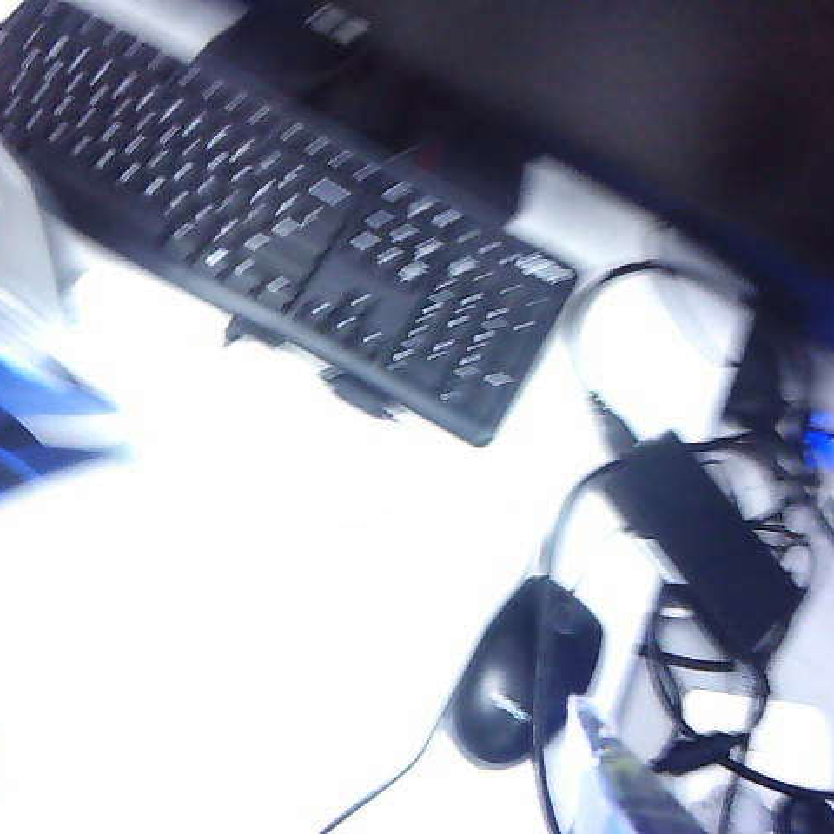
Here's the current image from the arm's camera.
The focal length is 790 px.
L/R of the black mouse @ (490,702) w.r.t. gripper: right
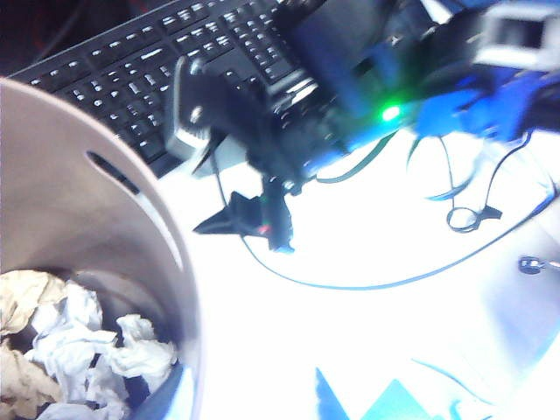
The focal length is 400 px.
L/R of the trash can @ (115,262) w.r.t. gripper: left
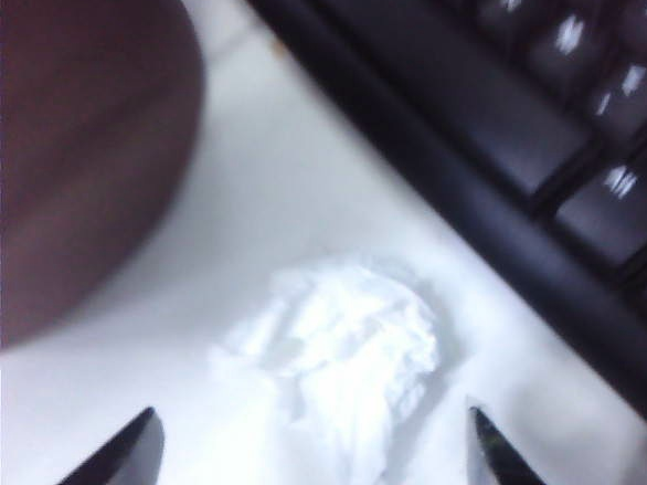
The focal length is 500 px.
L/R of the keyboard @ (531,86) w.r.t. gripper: right
